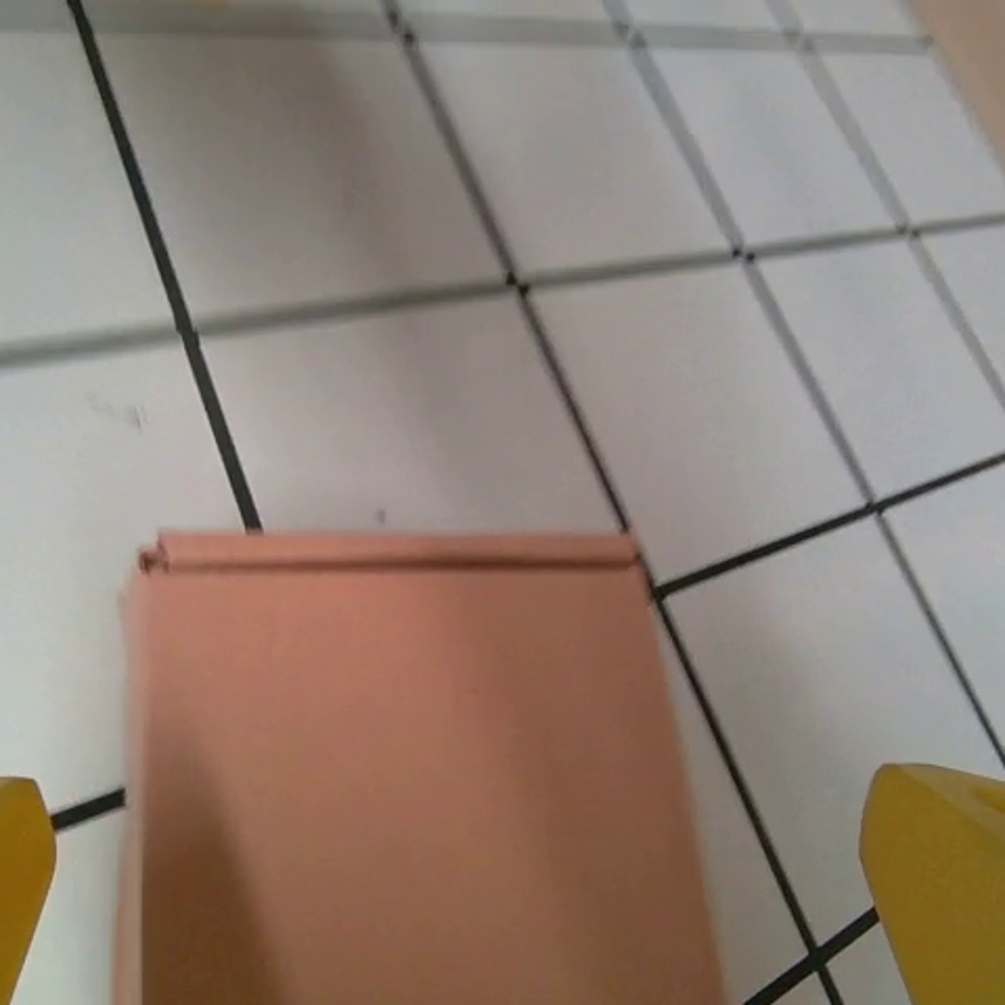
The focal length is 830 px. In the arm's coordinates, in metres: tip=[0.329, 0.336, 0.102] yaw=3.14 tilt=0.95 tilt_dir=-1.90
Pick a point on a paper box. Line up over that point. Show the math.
Paper box: pixel (405, 777)
Going straight down, the gripper lands at: (325, 836)
Offset right in the picture ≈ 0.014 m
Offset up in the picture ≈ 0.009 m
Picture right, in the arm's axes = (cos(yaw), sin(yaw)) = (cos(3.14), sin(3.14)) = (-1.000, 0.002)
Picture up, in the arm's axes = (-sin(yaw), cos(yaw)) = (-0.002, -1.000)
Move = offset right × picture right + offset up × picture up = 0.014 × (-1.000, 0.002) + 0.009 × (-0.002, -1.000) = (-0.014, -0.009) m
New position = tip + move = (0.329, 0.336) + (-0.014, -0.009) = (0.315, 0.327) m
Distance to move = √((-0.014)² + (-0.009)²) = 0.017 m
Lined up before the move (within 0.02 m)? 0.017 < 0.02, so yes
